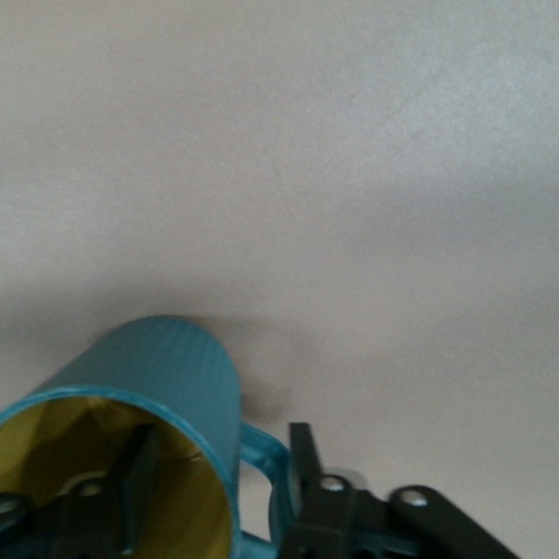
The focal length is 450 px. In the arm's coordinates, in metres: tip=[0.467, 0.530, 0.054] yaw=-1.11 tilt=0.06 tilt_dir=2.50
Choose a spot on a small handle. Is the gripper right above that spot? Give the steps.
Small handle: at (267, 454)
Going straight down, the gripper lands at: (233, 392)
Offset right in the picture: about 0.016 m
Offset up in the picture: about -0.010 m
Picture right, in the arm's axes = (cos(yaw), sin(yaw)) = (cos(-1.11), sin(-1.11)) = (0.445, -0.896)
Picture up, in the arm's axes = (-sin(yaw), cos(yaw)) = (0.896, 0.445)
Move = offset right * picture right + offset up * picture up = 0.016 * (0.445, -0.896) + (-0.010) * (0.896, 0.445) = (-0.002, -0.019) m
Goal = tip + move = (0.467, 0.530) + (-0.002, -0.019) = (0.465, 0.511) m
Distance to move = sqrt((-0.002)^2 + (-0.019)^2) = 0.019 m
Lined up (within 0.02 m)? 0.019 < 0.02, so yes
